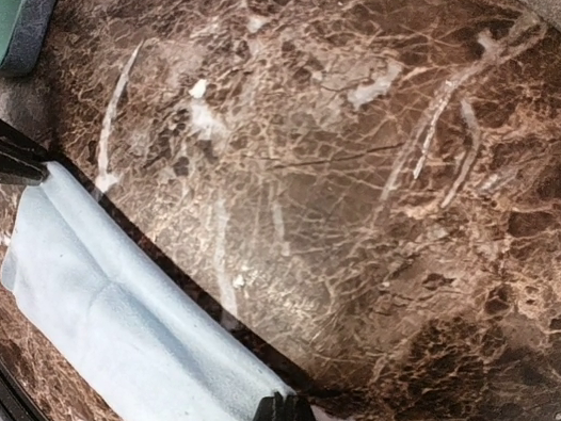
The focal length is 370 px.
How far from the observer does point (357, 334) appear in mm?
87

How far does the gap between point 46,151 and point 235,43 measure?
0.082 m

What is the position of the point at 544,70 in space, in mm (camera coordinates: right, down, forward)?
(63, -34, 68)

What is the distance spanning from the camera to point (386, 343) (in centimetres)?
8.5

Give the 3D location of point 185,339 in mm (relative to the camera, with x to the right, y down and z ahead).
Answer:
(-29, 39, 103)

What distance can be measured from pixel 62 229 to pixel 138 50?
0.230 ft

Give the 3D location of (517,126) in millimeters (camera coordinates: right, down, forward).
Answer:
(55, -20, 71)

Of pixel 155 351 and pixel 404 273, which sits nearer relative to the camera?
pixel 404 273

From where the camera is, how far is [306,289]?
0.299 feet

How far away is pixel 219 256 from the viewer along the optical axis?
0.326ft

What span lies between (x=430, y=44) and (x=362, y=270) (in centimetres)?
5.8

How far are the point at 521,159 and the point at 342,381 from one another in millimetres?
71

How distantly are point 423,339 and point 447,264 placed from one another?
0.020 meters

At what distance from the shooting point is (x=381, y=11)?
0.265 feet

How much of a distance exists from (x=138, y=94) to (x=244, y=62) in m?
0.038

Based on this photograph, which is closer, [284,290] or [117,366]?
[284,290]

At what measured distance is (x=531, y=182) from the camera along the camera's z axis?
71 millimetres

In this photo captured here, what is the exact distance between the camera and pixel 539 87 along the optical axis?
0.226 feet

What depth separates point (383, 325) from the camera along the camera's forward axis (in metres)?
0.085

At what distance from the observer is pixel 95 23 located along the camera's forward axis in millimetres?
114
